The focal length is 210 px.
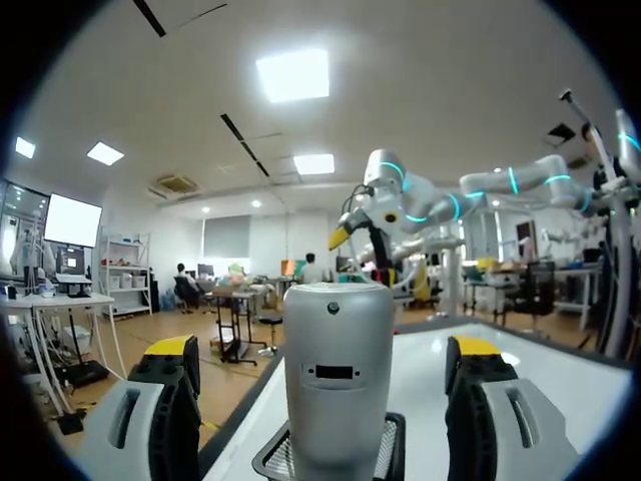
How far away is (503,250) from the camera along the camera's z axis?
393.9cm

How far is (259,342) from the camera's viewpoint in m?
2.447

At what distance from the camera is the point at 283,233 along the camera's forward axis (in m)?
5.070

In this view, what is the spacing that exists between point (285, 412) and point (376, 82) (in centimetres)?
229.8

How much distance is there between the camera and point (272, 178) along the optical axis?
12.184ft

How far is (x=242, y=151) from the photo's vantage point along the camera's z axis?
266.9 cm

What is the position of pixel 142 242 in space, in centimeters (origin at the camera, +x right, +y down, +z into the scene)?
(-407.2, -13.8, 342.8)

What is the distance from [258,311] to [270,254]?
178.2 cm

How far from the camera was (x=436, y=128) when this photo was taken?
2.142 m

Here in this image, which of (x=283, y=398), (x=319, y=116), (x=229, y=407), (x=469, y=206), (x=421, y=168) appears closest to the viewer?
(x=283, y=398)

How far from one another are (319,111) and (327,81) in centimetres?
53.0

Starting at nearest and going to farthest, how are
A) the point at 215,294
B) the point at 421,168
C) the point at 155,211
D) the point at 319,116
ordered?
1. the point at 215,294
2. the point at 319,116
3. the point at 421,168
4. the point at 155,211

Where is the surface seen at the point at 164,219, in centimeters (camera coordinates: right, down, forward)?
(-391.8, -68.9, 406.4)

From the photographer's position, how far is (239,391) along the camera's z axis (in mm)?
1331

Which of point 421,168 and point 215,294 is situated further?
point 421,168

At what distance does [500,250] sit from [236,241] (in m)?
6.648

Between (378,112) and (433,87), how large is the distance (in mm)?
725

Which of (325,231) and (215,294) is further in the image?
(325,231)

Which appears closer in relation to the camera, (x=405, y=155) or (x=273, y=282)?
(x=405, y=155)

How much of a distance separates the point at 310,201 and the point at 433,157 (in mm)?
2787

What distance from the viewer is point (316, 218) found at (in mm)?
5185

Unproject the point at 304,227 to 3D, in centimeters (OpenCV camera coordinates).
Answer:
(-49.8, -49.1, 513.6)

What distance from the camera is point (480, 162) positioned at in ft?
9.082
